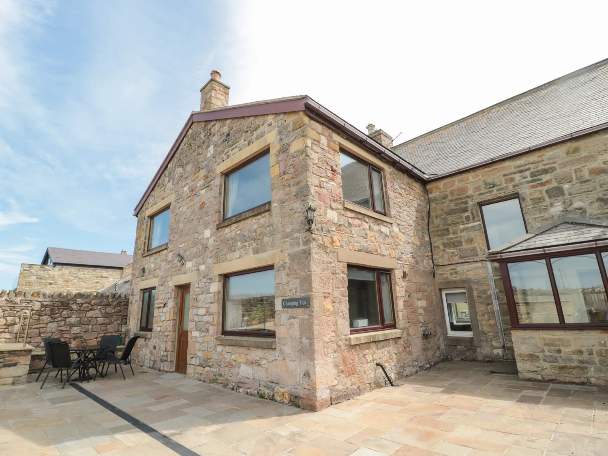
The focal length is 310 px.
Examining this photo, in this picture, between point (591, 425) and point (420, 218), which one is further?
point (420, 218)

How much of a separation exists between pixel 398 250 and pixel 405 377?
273 cm

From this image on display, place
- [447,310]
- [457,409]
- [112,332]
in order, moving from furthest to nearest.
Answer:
[112,332] → [447,310] → [457,409]

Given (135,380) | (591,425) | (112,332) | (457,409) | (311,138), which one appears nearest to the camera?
(591,425)

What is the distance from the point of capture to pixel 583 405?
432 centimetres

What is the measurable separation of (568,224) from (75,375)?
12115mm

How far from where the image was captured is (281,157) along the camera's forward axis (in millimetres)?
6008

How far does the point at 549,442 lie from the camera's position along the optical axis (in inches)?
130

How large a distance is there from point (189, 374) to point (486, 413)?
234 inches

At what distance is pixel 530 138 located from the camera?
26.3ft

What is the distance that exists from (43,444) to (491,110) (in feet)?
45.1

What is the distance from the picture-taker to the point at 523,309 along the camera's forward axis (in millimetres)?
6227

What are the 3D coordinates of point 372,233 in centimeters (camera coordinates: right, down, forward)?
(145, 12, 658)

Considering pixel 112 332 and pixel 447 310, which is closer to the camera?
pixel 447 310

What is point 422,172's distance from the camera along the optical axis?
9.21 meters

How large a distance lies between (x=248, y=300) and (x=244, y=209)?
196 centimetres

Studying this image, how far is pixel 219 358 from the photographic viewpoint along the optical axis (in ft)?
20.9

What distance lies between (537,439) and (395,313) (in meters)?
3.39

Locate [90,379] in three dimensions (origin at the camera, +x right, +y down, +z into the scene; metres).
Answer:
(-4.98, 3.54, 7.25)

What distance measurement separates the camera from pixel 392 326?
6.57 meters

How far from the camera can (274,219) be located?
5.82 m

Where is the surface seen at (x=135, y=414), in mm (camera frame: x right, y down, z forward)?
(-2558, 2825, 4707)

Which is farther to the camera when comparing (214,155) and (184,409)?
(214,155)
